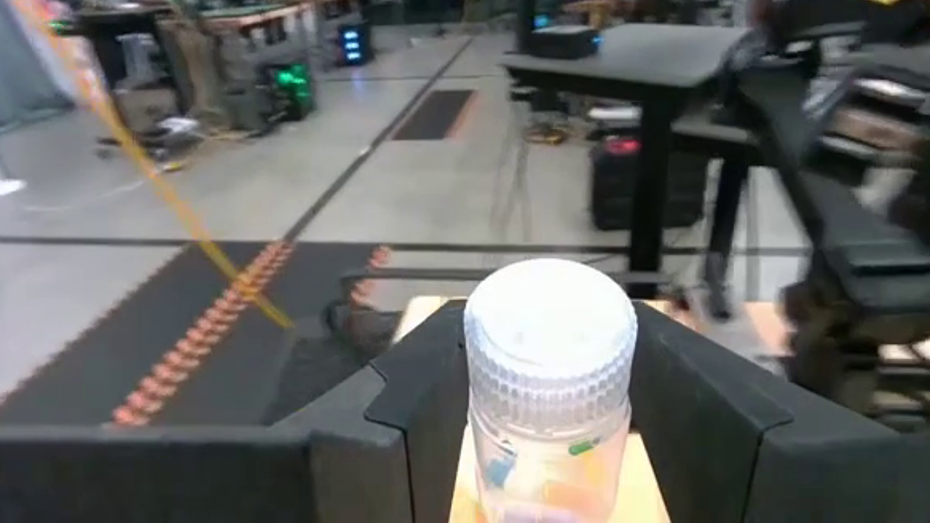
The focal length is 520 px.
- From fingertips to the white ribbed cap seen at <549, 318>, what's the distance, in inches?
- approx. 0.7 in
